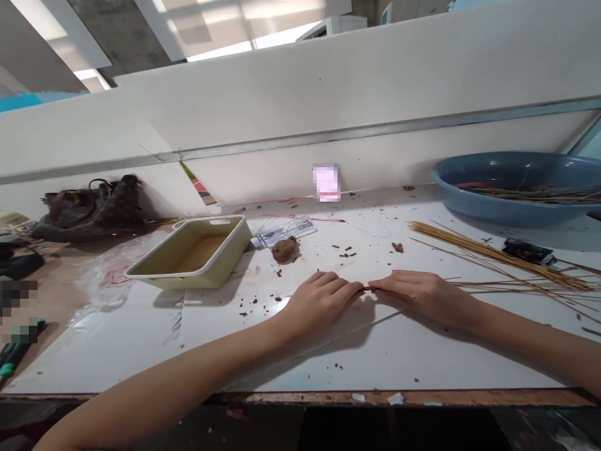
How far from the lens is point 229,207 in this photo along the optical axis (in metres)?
0.871

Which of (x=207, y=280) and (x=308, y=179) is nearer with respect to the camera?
(x=207, y=280)

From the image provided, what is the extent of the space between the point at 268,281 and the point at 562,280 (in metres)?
0.558

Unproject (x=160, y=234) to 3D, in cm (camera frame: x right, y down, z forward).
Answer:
(-41.2, 3.5, 59.9)

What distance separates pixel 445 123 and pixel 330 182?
0.368 metres

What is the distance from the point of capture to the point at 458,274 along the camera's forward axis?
368 mm

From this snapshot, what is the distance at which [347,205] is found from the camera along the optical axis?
680 mm

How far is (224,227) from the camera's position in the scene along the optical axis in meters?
0.596

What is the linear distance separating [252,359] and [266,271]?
215 mm

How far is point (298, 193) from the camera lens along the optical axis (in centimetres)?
77.7

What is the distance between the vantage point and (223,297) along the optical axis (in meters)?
0.422

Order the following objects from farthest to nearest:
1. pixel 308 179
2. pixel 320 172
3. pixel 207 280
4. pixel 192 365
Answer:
pixel 308 179 > pixel 320 172 > pixel 207 280 > pixel 192 365

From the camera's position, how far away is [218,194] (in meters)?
0.798

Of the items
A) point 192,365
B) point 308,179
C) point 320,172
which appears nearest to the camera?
point 192,365

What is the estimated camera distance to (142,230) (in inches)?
30.53

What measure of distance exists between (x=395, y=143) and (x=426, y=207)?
10.94 inches

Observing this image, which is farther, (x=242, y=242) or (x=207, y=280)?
(x=242, y=242)

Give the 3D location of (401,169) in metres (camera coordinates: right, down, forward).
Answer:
(0.357, -0.259, 0.657)

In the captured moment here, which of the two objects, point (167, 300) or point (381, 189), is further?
point (381, 189)

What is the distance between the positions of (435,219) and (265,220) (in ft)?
1.732

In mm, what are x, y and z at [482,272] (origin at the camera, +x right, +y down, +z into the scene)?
(359, 124, 361)

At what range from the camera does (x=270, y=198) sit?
2.641 feet

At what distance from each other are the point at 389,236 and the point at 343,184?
351 mm
